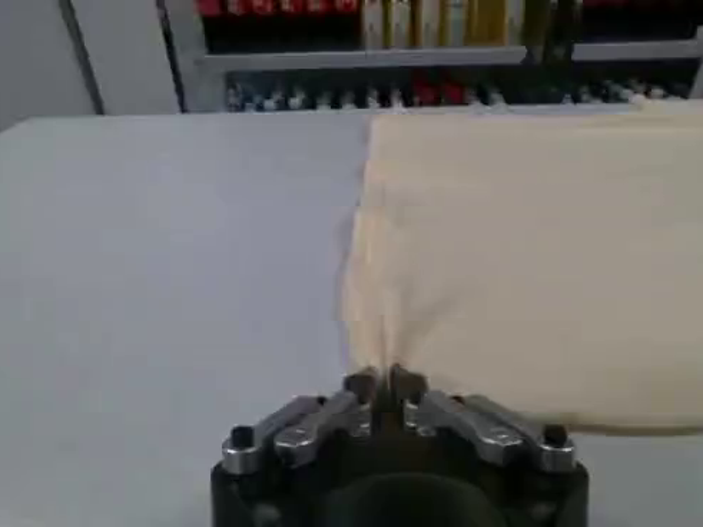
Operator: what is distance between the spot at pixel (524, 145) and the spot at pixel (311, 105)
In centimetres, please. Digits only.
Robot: 102.4
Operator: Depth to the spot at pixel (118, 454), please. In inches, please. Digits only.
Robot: 7.9
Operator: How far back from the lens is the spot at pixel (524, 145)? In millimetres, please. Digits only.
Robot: 472
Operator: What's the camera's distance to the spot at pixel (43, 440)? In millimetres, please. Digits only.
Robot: 207
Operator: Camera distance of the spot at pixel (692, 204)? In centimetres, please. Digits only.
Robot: 36.6
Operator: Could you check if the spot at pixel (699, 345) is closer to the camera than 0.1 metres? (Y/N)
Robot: N
